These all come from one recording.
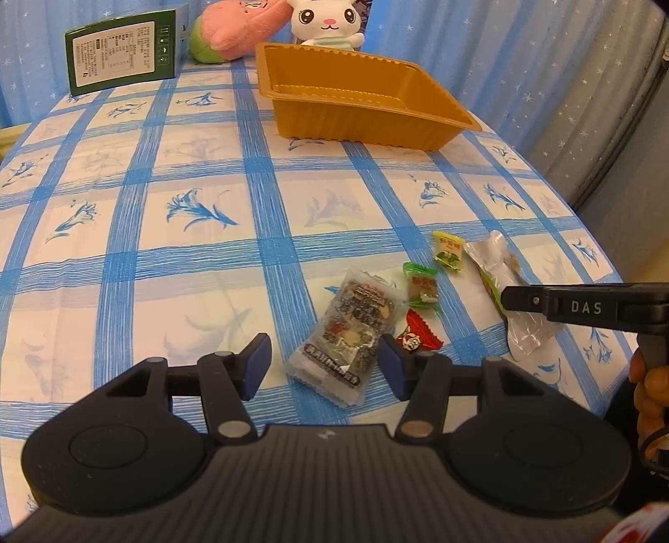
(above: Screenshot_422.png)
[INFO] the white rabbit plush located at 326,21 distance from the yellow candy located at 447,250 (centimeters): 44
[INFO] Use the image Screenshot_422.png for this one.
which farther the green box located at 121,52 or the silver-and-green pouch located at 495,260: green box
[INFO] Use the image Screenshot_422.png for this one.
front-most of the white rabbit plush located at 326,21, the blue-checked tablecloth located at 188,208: blue-checked tablecloth
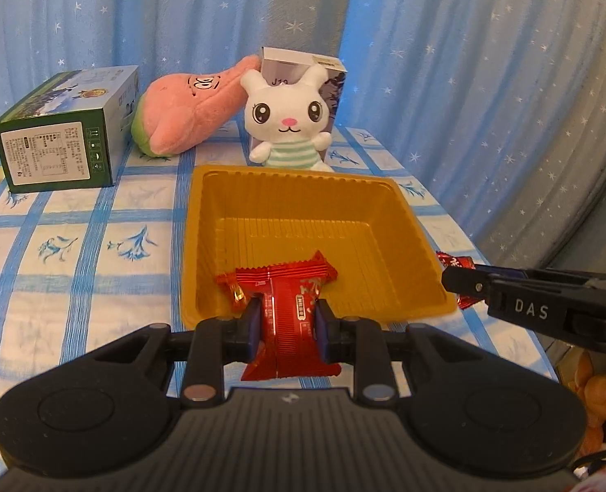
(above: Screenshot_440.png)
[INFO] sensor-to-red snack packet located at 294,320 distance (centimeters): 14
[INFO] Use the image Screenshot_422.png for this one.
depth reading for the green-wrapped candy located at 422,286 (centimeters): 22
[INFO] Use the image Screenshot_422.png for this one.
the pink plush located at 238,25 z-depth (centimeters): 41
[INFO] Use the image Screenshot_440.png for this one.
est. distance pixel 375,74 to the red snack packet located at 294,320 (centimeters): 69
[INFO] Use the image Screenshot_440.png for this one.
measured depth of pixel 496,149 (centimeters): 77
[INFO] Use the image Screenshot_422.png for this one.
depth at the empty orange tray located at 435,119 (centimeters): 31
